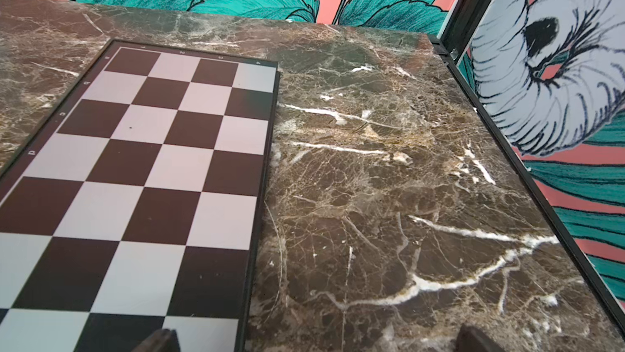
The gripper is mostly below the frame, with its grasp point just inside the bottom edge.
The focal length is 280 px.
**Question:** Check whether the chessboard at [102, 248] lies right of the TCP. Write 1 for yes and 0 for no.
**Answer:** 0

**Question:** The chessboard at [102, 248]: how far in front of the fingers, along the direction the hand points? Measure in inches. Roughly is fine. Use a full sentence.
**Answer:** In the gripper's forward direction, the gap from the tips to the chessboard at [102, 248] measures 2 in.

